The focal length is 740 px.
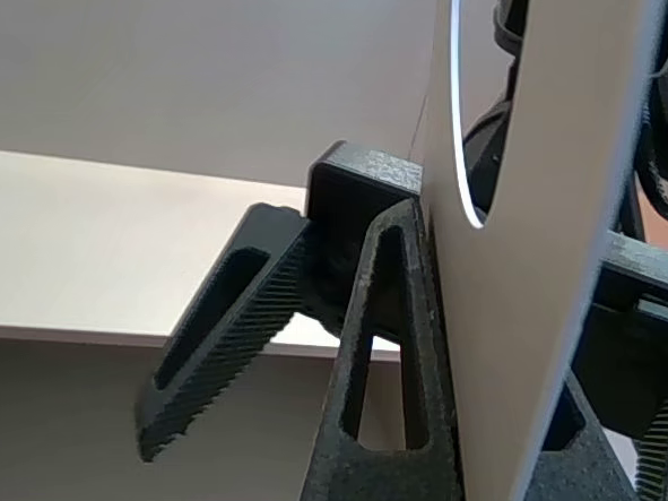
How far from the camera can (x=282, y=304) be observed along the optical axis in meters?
0.215

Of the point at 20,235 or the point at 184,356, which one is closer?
the point at 184,356

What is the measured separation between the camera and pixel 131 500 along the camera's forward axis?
3.636 feet

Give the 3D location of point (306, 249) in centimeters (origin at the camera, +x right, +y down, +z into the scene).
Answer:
(-0.7, -0.1, 21.1)

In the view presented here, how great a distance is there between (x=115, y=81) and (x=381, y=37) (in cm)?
44.3

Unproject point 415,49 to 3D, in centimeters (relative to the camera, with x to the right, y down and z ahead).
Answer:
(14.3, -35.1, 127.7)

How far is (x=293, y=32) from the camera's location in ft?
3.968

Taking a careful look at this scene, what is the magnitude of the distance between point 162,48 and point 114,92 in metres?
0.105

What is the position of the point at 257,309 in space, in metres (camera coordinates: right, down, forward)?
(-0.021, 0.016, 0.210)

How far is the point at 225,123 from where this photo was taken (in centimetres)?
126.2

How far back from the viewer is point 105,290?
95.2 cm

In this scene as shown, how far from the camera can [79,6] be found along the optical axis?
1114mm

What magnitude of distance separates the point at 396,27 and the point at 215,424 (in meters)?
0.749

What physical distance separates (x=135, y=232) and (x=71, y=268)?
14.3 cm

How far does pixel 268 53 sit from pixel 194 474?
0.694 meters

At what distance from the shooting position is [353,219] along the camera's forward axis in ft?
0.674

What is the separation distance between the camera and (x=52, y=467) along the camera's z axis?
1114 mm

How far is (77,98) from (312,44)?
38.7 centimetres

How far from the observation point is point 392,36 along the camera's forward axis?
49.40 inches

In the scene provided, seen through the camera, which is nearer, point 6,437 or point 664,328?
point 664,328
